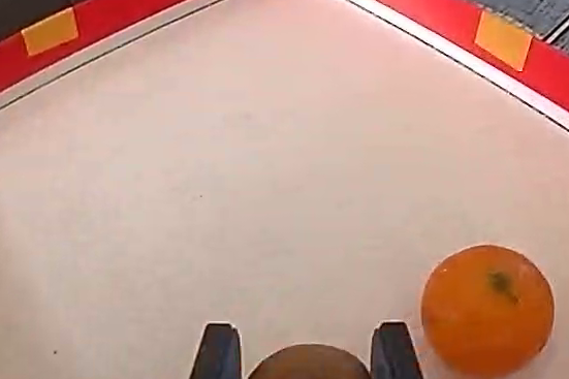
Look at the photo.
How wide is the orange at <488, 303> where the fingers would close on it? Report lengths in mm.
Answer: approximately 33 millimetres
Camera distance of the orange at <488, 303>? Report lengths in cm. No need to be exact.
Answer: approximately 15 centimetres
